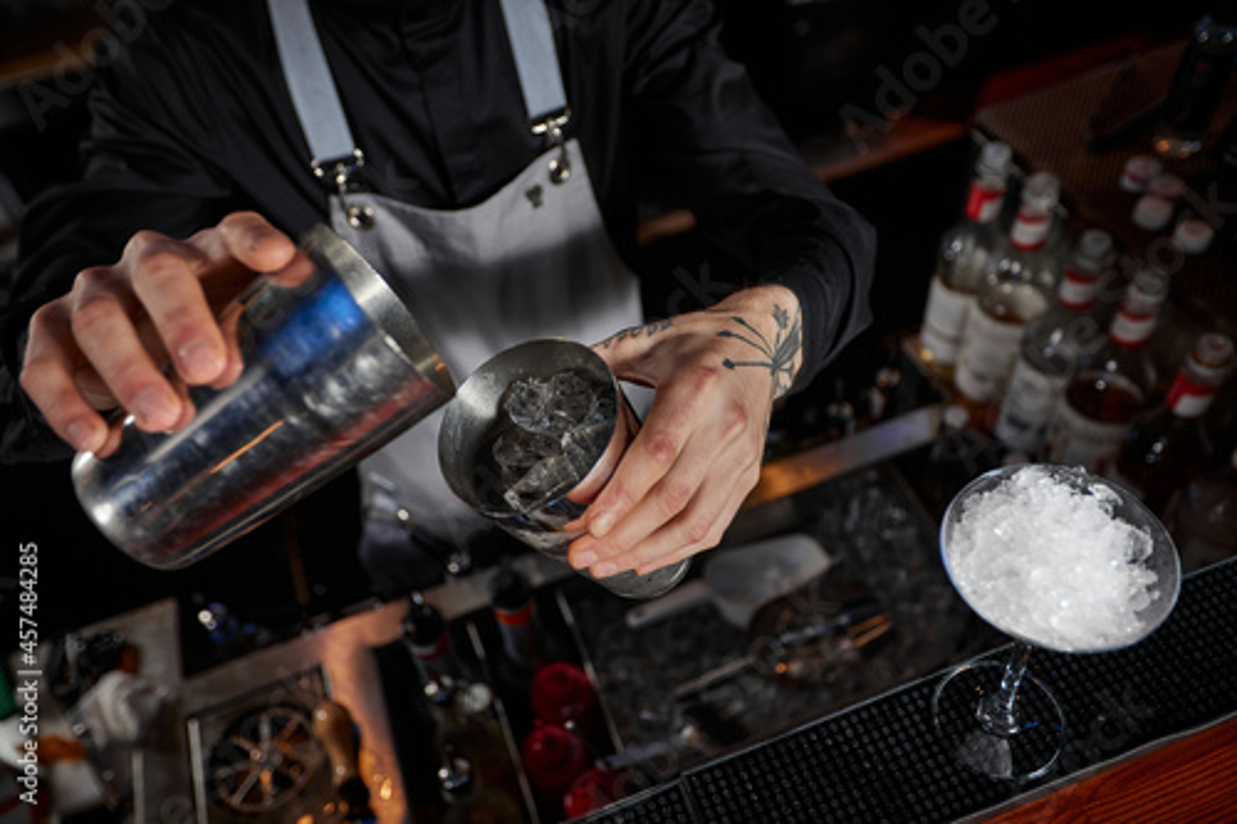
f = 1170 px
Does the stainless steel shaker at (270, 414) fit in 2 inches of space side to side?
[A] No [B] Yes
[A]
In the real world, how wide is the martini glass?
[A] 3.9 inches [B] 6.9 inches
[A]
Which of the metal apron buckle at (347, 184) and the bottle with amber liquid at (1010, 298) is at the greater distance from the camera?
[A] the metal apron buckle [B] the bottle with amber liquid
[B]
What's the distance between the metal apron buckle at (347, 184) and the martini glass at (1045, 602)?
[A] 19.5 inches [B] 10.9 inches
[A]
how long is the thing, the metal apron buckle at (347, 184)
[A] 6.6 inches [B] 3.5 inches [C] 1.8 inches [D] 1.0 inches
[C]
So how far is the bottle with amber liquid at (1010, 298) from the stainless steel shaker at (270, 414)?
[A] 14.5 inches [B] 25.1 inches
[B]
